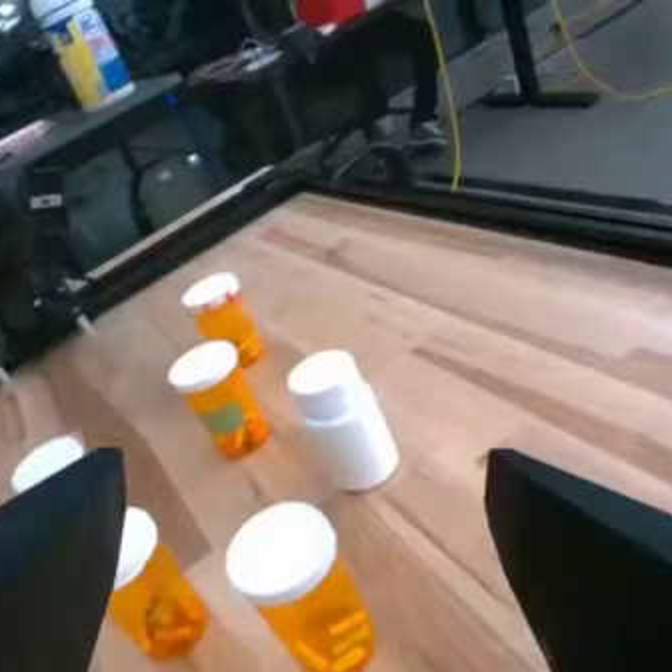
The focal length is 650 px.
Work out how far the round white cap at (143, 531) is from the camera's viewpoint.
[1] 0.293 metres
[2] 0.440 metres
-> 1
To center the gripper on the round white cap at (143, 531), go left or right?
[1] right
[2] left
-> 2
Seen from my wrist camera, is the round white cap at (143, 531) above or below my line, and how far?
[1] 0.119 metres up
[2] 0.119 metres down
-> 2
